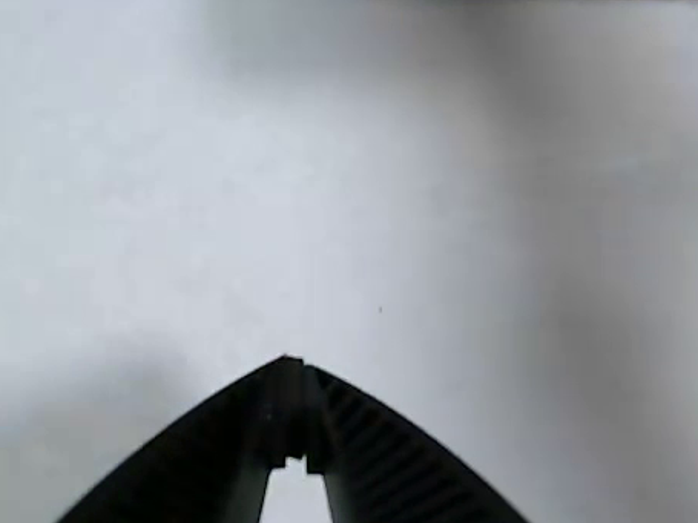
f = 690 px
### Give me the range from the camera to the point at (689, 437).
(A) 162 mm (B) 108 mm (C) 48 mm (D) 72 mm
(A)

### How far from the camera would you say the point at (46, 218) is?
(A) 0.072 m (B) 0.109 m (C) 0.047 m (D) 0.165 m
(D)

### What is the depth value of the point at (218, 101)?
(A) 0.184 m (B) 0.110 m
(A)

